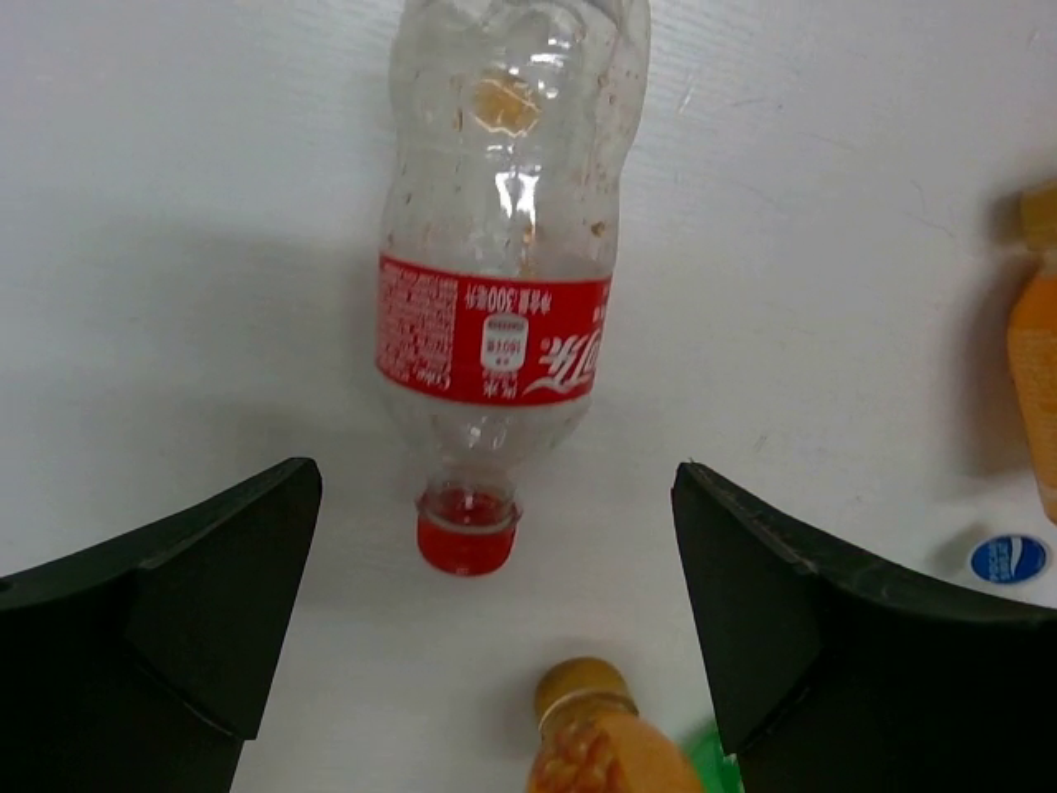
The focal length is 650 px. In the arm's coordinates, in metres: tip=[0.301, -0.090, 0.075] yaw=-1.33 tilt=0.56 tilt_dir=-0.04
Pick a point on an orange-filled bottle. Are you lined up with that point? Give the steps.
Orange-filled bottle: pixel (600, 750)
Going straight down, the gripper lands at: (484, 445)
Gap right in the image: about 0.036 m
Gap up in the image: about -0.112 m
Image right, in the arm's axes = (cos(yaw), sin(yaw)) = (cos(-1.33), sin(-1.33)) = (0.238, -0.971)
Image up, in the arm's axes = (-sin(yaw), cos(yaw)) = (0.971, 0.238)
Move = gap right * image right + gap up * image up = 0.036 * (0.238, -0.971) + (-0.112) * (0.971, 0.238) = (-0.100, -0.062) m
New position = tip + move = (0.301, -0.090) + (-0.100, -0.062) = (0.201, -0.152) m
Distance to move = sqrt((-0.100)^2 + (-0.062)^2) = 0.118 m
Lined up (within 0.02 m)? 0.118 >= 0.02, so no
